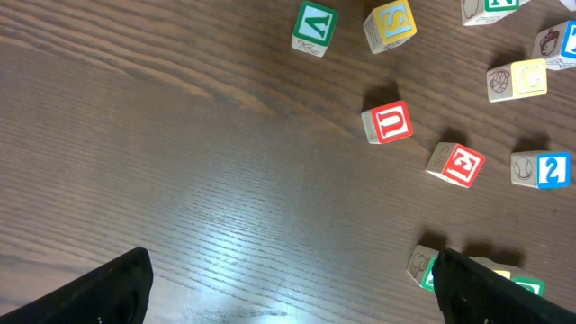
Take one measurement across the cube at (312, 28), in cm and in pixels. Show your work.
Actual span ≈ 3.0 cm
Edges: (296, 23), (332, 35)
Span in the image = √((332 − 296)² + (35 − 23)²) = 38 px
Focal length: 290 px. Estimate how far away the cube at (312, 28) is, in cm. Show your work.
Distance = focal length × actual span ÷ span in the image = 290 × 3.0 ÷ 38 = 22.9 cm
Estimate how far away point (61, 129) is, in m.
0.262
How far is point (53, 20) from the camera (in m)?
0.254
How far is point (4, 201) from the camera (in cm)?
26.5
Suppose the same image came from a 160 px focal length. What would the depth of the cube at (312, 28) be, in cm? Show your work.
Distance = focal length × actual span ÷ span in the image = 160 × 3.0 ÷ 38 = 12.6 cm
